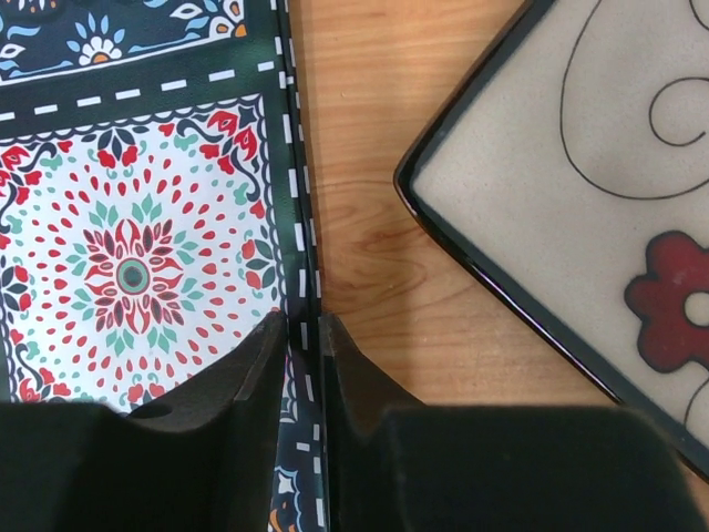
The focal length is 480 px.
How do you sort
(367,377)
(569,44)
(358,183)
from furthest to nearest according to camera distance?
(358,183), (569,44), (367,377)

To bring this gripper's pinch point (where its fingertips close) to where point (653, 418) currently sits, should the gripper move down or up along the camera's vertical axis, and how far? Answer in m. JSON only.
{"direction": "down", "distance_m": 0.020}

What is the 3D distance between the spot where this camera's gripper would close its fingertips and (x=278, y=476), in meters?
0.049

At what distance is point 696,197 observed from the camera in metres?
0.130

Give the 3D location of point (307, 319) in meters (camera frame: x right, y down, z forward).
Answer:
(-0.015, 0.017, 0.148)

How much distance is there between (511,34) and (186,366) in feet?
0.448

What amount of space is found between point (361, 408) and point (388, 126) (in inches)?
3.78

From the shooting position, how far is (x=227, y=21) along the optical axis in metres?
0.143

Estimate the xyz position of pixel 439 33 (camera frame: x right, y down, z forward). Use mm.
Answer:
(25, -69, 143)

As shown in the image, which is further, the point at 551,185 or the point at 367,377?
the point at 551,185

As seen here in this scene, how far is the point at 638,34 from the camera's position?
0.415 ft

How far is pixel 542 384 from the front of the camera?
0.484 feet

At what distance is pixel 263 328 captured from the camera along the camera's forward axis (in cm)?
12.5

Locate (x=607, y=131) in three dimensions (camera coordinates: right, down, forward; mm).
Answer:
(67, -36, 130)

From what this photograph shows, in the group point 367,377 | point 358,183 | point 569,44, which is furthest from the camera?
point 358,183

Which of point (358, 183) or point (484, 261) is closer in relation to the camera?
point (484, 261)

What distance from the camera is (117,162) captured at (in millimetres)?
151

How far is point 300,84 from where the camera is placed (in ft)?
0.487

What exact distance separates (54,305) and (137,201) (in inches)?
1.90

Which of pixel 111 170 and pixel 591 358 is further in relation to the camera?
pixel 111 170

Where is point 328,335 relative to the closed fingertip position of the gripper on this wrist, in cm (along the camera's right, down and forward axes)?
(1.0, -0.1, -2.8)

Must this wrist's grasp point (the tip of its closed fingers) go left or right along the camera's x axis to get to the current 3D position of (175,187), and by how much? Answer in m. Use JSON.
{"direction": "left", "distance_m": 0.041}

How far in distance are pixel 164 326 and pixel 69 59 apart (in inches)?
3.67

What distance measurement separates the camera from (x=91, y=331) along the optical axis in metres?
0.157

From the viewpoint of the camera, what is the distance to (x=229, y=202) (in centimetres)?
14.8

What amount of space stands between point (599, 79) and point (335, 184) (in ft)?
0.253

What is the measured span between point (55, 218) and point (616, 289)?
0.571ft
